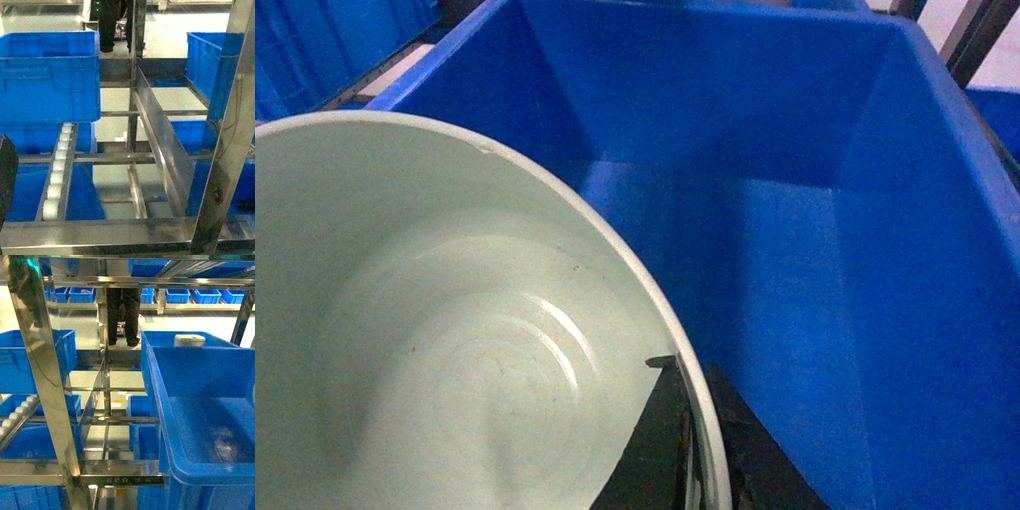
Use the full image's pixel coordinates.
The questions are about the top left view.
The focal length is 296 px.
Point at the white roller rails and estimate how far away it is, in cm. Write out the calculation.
Pixel: (57, 167)
Edge pixels: (49, 170), (71, 175)
Span in pixels = sqrt((71 - 49)^2 + (175 - 170)^2) = 23 px
Physical span ≈ 4.2 cm
Depth = focal length * physical span / span in pixels = 296 * 4.2 / 23 = 54.1 cm
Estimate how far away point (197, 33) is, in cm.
107.2
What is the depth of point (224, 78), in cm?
28.5
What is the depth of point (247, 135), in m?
0.304
